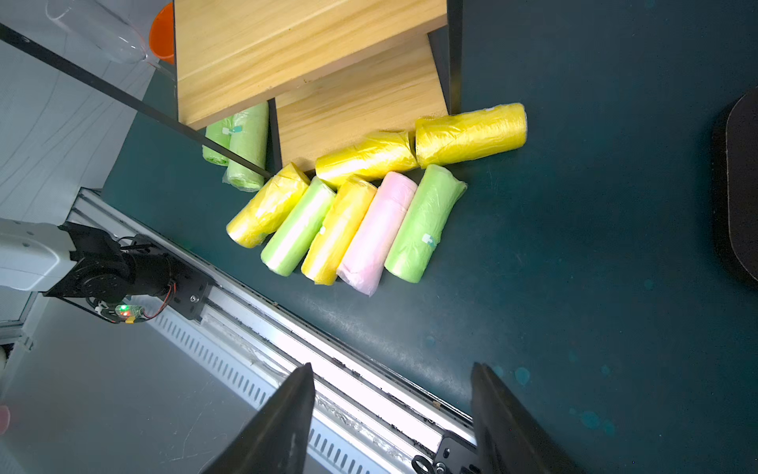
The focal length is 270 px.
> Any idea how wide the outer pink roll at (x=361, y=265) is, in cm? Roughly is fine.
About 5 centimetres across.
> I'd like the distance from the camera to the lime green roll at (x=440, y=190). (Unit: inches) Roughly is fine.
The lime green roll at (x=440, y=190) sits about 13 inches away.
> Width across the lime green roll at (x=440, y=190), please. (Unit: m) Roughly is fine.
About 0.05 metres, judging by the image.
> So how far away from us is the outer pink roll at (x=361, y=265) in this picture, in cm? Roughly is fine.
34 centimetres.
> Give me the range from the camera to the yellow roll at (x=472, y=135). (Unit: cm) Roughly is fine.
That's 33 centimetres.
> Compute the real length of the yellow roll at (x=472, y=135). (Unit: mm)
Somewhere around 135 millimetres.
